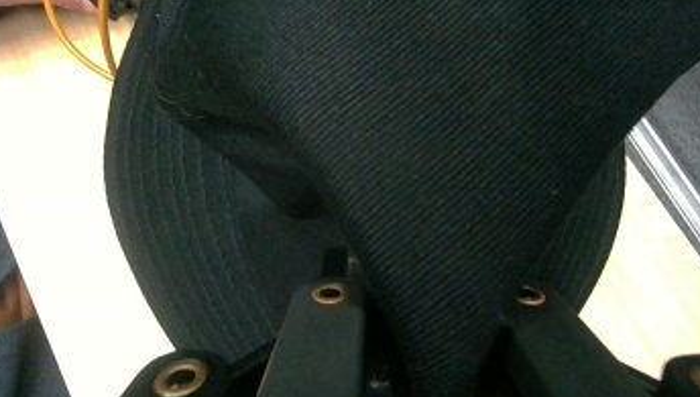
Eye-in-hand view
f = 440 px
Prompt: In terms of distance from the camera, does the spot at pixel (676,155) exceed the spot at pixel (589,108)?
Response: yes

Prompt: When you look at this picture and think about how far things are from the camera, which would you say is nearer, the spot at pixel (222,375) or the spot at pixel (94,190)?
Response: spot at pixel (222,375)

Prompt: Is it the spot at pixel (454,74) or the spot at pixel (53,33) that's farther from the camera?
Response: spot at pixel (53,33)

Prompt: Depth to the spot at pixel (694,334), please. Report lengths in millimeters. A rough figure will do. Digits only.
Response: 442

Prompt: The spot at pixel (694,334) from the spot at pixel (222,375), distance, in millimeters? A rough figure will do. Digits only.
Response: 544

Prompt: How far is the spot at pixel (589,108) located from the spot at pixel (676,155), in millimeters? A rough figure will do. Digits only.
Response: 1547

